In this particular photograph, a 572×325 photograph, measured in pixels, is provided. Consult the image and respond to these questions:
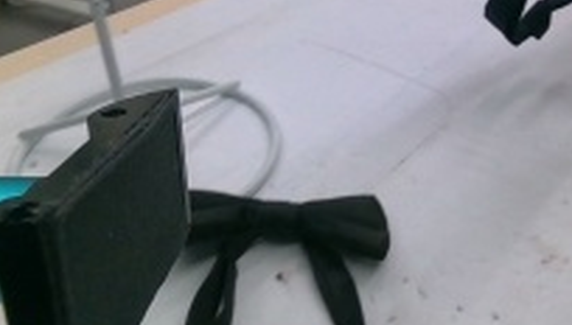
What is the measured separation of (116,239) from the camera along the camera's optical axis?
0.079m

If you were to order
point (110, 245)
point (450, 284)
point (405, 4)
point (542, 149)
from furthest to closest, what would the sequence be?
point (405, 4) → point (542, 149) → point (450, 284) → point (110, 245)

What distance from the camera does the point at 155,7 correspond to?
21.02 inches

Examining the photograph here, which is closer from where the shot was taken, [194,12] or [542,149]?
[542,149]

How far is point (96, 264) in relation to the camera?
0.246 feet

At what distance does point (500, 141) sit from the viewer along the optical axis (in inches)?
12.78

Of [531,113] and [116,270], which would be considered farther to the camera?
[531,113]

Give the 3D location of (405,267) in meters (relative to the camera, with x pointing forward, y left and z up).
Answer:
(0.263, -0.052, -0.045)

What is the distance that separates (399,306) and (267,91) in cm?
17.5

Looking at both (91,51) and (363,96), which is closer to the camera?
(363,96)

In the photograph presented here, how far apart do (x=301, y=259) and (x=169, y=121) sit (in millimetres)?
185

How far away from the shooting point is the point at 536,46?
40.5 cm

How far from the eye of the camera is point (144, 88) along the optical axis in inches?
15.24

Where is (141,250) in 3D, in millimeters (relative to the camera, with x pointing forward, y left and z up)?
(86, 19, -11)

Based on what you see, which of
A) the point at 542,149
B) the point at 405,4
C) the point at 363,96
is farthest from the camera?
the point at 405,4

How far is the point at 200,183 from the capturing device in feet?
1.040

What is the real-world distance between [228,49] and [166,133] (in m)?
0.340

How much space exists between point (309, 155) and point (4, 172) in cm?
15.5

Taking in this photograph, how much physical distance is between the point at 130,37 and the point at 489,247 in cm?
29.5

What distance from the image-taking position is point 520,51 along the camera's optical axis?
399 millimetres

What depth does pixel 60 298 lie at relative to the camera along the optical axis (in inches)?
2.72

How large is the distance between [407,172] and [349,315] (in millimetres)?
97

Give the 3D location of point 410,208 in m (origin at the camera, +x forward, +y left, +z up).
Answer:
(0.291, -0.060, -0.022)
